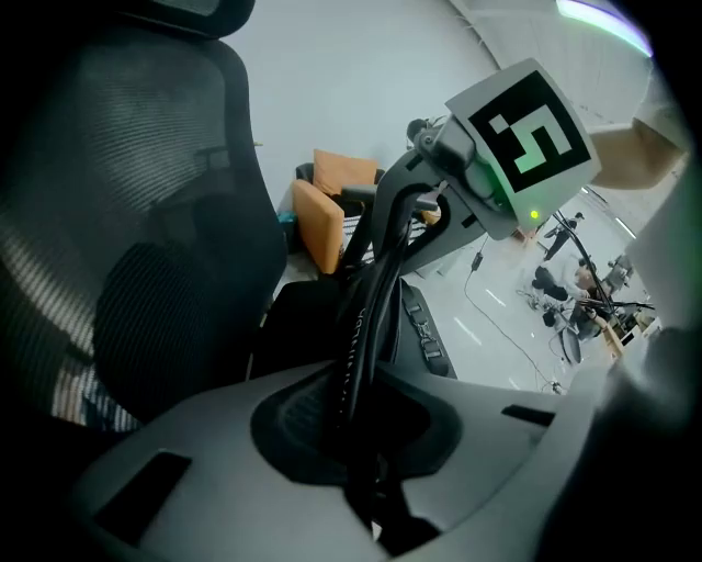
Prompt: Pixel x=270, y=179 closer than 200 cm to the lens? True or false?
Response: True.

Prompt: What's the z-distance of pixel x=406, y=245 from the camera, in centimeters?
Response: 16.8 cm.

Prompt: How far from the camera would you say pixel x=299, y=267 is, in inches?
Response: 51.0 in.

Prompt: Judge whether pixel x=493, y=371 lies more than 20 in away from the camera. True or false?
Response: True.

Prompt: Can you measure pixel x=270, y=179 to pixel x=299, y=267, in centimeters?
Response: 71.5 cm.

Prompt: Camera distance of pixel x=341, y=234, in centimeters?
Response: 86.8 cm.

